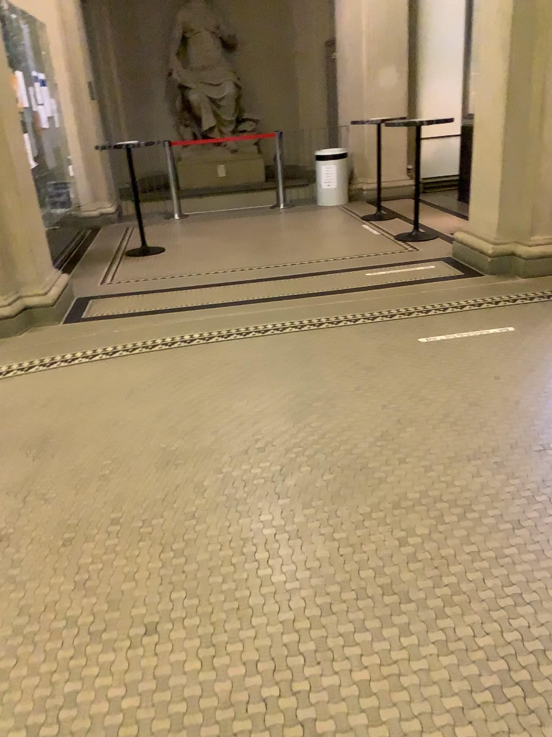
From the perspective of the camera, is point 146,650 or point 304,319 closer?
point 146,650

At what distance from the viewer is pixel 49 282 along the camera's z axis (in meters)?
4.57

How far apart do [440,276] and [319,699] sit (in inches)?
154

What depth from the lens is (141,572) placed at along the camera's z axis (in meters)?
1.98

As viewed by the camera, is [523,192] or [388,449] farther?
[523,192]

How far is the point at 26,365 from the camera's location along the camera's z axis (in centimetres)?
374

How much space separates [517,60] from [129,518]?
13.4 ft

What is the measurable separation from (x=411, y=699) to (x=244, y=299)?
3.52 m

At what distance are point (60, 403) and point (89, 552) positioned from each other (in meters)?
1.32

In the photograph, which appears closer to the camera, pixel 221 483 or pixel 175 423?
pixel 221 483

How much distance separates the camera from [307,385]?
3.22m

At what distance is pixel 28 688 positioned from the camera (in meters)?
1.61

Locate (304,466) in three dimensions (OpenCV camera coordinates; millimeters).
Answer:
(123, 434, 2500)

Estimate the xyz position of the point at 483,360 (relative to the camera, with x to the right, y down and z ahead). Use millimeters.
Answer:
(1141, -3, 3340)

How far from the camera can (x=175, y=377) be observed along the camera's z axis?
3459mm

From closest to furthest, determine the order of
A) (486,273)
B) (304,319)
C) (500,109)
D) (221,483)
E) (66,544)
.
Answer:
(66,544) → (221,483) → (304,319) → (500,109) → (486,273)

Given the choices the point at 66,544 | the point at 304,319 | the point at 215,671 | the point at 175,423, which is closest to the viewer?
the point at 215,671

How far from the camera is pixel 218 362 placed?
361 centimetres

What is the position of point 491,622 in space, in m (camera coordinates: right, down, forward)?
(0.60, 0.73, 1.70)

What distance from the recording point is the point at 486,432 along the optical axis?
2.63 m

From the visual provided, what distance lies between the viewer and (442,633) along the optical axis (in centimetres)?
167

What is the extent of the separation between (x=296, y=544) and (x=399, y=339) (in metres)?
1.97

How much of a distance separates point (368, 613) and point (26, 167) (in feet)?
12.9
